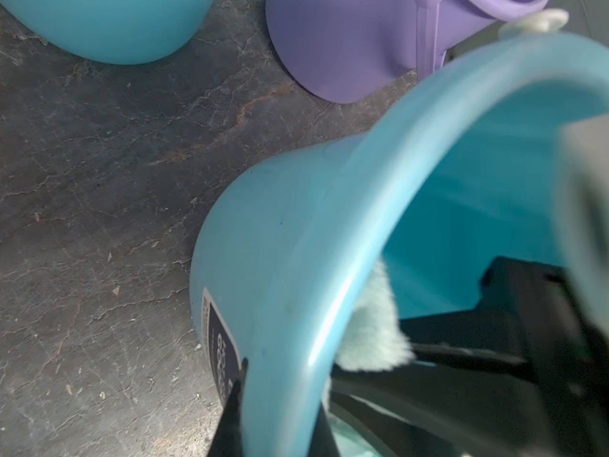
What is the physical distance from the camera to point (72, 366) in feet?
0.674

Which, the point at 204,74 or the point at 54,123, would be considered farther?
the point at 204,74

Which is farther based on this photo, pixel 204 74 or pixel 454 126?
pixel 204 74

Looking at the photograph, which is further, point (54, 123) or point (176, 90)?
point (176, 90)

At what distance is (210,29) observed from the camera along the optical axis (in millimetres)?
299

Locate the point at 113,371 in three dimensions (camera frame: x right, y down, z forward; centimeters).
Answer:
(-13.9, 9.7, 21.8)

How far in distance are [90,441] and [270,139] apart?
0.271 meters

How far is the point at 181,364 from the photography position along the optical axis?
24.4 cm

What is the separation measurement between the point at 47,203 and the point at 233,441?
231mm

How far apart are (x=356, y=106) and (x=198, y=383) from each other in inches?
12.81

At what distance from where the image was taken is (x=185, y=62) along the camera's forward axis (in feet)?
0.920

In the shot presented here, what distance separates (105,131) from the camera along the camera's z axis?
23.6cm

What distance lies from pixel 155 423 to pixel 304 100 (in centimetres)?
31.3

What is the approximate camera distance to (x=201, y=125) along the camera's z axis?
280 millimetres

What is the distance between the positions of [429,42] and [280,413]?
0.243 metres

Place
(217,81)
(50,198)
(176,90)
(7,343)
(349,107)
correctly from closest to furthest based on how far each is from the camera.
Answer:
(7,343), (50,198), (176,90), (217,81), (349,107)

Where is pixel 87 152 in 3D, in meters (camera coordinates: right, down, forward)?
(-0.168, -0.055, 0.227)

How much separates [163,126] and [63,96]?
0.242 ft

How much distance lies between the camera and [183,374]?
0.244 metres

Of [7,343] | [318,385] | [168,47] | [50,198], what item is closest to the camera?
[318,385]

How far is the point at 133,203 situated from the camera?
241 millimetres

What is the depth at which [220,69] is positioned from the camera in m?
0.299

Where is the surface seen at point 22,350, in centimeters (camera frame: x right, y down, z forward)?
(-18.6, 7.5, 19.2)
